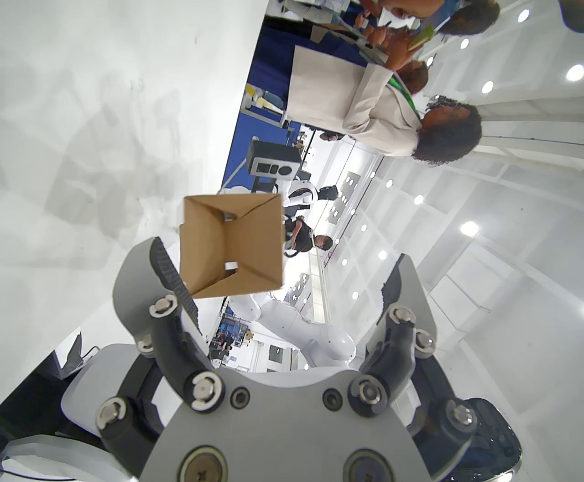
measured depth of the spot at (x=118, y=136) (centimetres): 22.8
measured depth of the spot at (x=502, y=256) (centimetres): 339.4
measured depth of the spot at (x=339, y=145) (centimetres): 643.7
